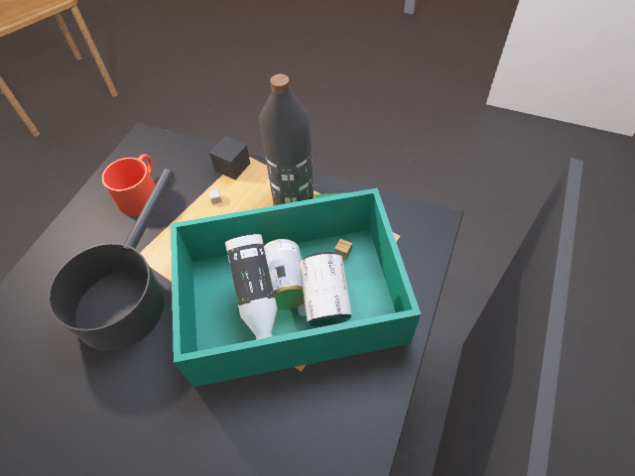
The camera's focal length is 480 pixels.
The camera depth at point <254, 312> is 76.1 centimetres.
Of the pot at <111, 288> and the bottle at <252, 284>, the one nearer the lens is the bottle.
The picture puts the can at <285, 273> at a depth of 82.4 centimetres.
The 3D distance between the can at <285, 273> and point <263, 324> comes to 10.1 centimetres.
The distance from the camera to point <263, 324> comes out to 76.9 centimetres.
The camera's distance to point <215, 160> is greater than its distance to point <353, 289> by 14.4 centimetres.
